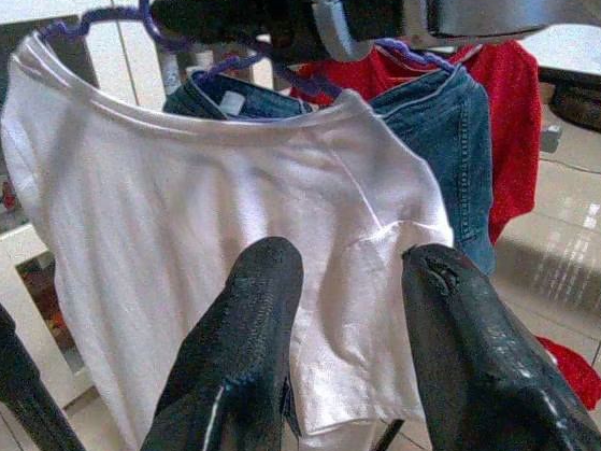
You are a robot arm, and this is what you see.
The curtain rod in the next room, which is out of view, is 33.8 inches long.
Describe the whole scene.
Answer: A white short-sleeved shirt hangs in front of the camera, with a blue denim garment and a red garment hanging behind it. Two black gripper fingers reach in from the bottom, and purple hangers or cords run along the top. The room has a shiny tiled floor, and there is a piece of white furniture on the left.
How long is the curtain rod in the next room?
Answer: The curtain rod is 33.8 inches long.
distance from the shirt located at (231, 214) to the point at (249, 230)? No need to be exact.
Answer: About 19 millimetres
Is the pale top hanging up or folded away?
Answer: It is hanging up.
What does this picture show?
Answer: It shows a gripper's black fingers in front of a white shirt, with denim and red clothes hanging behind it in a tiled room.
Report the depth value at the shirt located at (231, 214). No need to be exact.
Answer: About 336 millimetres
